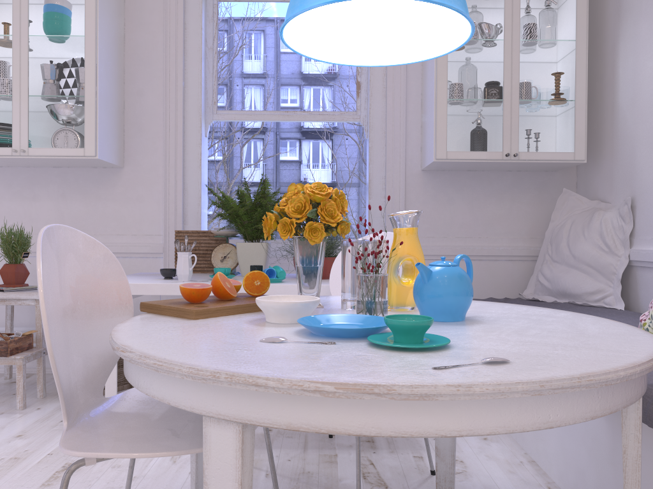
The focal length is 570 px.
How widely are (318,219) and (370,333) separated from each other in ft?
1.47

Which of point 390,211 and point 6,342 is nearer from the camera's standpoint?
point 6,342

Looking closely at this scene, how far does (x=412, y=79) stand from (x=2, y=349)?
263 cm

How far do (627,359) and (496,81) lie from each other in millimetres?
2411

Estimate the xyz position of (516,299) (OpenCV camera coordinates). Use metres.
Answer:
(1.05, 0.31, 3.13)

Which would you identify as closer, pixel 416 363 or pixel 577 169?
pixel 416 363

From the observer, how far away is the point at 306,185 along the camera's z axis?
146 centimetres

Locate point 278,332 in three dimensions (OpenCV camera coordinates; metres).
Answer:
(-0.09, 0.18, 1.13)

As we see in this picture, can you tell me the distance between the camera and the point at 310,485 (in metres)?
1.87

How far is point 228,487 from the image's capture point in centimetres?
83

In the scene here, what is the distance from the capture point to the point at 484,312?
1448 mm

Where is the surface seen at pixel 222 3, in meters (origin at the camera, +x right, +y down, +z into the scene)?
(-0.66, -1.52, 3.55)

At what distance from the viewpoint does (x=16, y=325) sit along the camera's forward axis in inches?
135

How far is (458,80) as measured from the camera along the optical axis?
3.02 metres

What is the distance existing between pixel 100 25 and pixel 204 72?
0.66 meters

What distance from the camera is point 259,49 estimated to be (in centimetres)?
355

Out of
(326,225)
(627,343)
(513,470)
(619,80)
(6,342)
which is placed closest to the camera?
(627,343)

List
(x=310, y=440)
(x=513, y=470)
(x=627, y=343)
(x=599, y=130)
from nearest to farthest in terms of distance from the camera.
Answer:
(x=627, y=343) → (x=513, y=470) → (x=310, y=440) → (x=599, y=130)

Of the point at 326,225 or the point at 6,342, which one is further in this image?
the point at 6,342

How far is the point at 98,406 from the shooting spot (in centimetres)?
126

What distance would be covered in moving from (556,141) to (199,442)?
264 cm

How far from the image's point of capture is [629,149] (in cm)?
283

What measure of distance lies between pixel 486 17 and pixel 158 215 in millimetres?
2176
